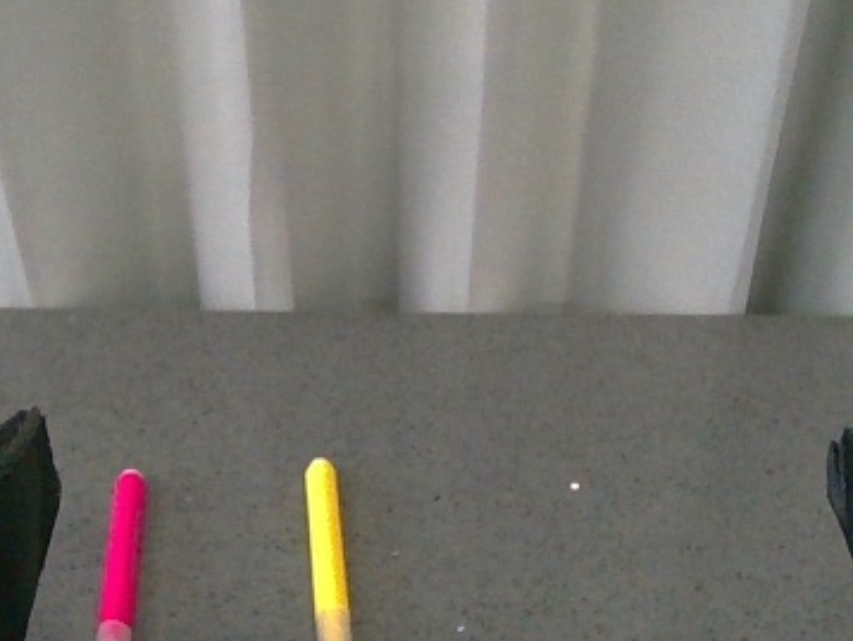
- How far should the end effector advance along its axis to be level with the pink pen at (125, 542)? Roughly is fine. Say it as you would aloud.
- Twenty-four centimetres.
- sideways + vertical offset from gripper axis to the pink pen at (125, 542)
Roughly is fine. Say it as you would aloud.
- Left: twelve centimetres, then down: twenty-nine centimetres.
